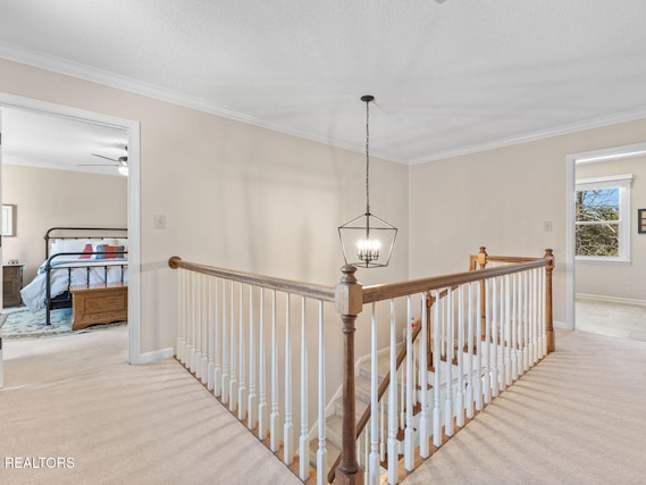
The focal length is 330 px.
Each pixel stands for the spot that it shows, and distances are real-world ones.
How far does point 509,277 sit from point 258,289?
236 cm

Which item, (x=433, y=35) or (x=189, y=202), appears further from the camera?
(x=189, y=202)

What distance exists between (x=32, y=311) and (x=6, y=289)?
39.1 inches

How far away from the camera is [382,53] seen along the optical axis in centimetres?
227

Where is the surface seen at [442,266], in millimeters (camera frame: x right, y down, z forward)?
(1775, 355, 4871)

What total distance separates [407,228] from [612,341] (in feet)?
9.43

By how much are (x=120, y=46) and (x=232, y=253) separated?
72.4 inches

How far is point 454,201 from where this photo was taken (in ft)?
15.4

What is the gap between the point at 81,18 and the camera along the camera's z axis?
6.48 ft

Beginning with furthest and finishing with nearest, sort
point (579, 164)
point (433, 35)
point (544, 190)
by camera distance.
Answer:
1. point (579, 164)
2. point (544, 190)
3. point (433, 35)

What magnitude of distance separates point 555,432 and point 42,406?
9.73 ft

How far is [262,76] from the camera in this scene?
2627mm

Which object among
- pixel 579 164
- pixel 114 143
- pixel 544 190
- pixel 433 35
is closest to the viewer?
pixel 433 35

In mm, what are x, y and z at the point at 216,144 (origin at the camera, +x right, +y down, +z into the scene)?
(-1024, -939, 3238)

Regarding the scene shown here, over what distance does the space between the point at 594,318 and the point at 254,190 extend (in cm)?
471

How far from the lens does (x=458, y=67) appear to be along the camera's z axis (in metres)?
2.43

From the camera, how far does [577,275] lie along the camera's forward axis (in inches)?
231

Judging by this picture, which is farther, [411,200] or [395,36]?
[411,200]

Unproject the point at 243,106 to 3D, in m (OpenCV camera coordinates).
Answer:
(-0.76, -1.30, 3.21)

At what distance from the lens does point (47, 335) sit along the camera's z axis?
3801 mm

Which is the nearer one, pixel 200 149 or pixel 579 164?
pixel 200 149

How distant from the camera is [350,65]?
2430mm

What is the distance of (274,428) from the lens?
161 cm
